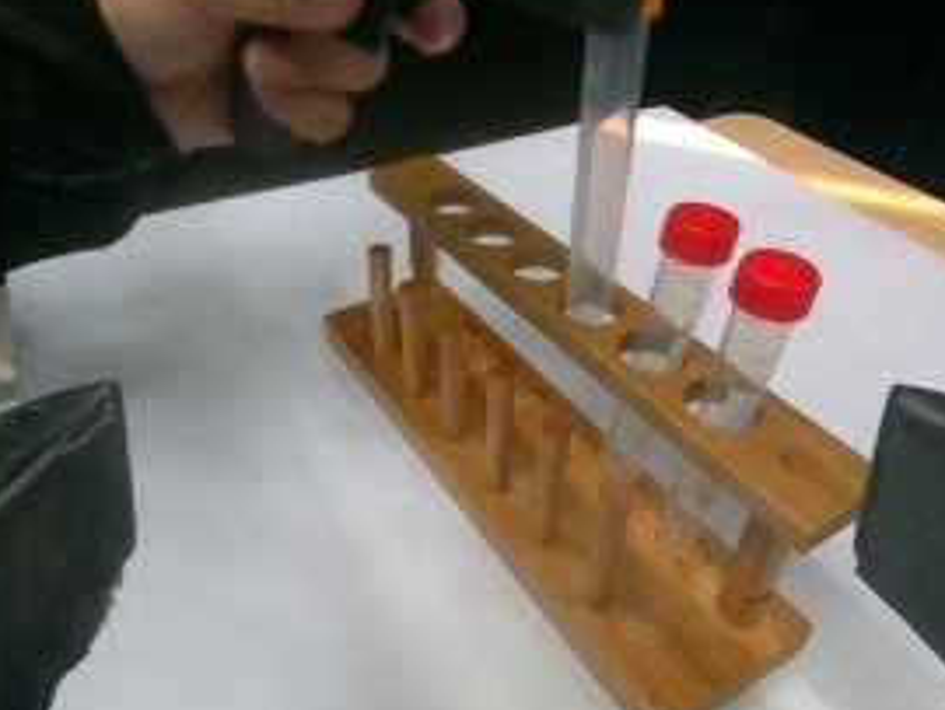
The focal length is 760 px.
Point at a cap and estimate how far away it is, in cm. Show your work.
Location: (775, 285)
Opposite edges: (737, 269), (811, 299)
Size in pixels = √((811 − 737)² + (299 − 269)²) = 80 px
Real size ≈ 2.0 cm
Depth = focal length × real size / size in pixels = 760 × 2.0 / 80 = 19.0 cm
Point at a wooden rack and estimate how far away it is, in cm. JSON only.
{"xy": [680, 624], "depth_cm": 24.9}
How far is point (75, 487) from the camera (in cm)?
7.7
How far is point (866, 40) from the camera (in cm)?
132.2
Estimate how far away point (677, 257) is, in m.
0.219
